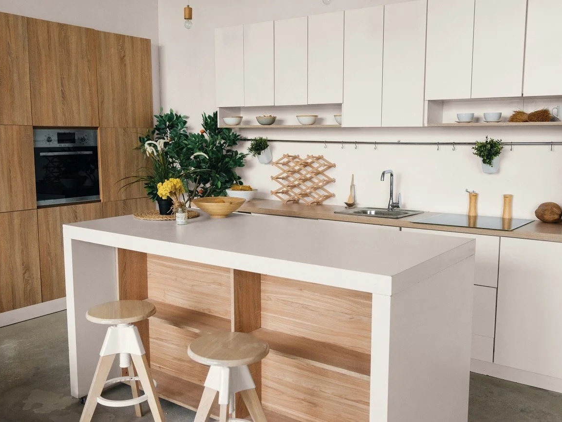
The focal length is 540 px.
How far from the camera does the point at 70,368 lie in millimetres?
3049

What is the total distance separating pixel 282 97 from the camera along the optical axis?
14.7ft

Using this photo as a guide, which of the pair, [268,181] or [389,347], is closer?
[389,347]

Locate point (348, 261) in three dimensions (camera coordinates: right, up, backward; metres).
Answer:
(0.26, -0.19, -2.05)

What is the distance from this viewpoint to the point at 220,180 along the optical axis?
5.02 meters

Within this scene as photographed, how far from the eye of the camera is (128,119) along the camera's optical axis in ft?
16.9

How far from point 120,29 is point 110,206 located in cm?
174

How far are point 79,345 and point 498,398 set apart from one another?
239 centimetres

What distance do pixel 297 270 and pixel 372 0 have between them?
2989 millimetres

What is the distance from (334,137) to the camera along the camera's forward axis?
4.62 m

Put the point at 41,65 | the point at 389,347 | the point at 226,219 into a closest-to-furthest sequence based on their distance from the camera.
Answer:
the point at 389,347 < the point at 226,219 < the point at 41,65

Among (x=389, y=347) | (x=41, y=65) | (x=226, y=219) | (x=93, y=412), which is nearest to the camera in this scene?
(x=389, y=347)

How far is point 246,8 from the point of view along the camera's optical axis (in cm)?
498

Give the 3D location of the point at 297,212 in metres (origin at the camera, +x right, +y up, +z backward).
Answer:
(0.13, -0.01, -4.19)

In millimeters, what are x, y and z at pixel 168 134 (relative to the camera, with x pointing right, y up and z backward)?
(-1138, 771, -5467)

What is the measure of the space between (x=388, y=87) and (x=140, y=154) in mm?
2581

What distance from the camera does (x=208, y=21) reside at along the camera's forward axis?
5273mm

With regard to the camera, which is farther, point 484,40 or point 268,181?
point 268,181

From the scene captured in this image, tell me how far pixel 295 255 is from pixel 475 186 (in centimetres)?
227

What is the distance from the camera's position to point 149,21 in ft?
18.2

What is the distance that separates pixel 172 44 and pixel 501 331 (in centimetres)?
413

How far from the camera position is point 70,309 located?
2.99 meters

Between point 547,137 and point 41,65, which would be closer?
point 547,137
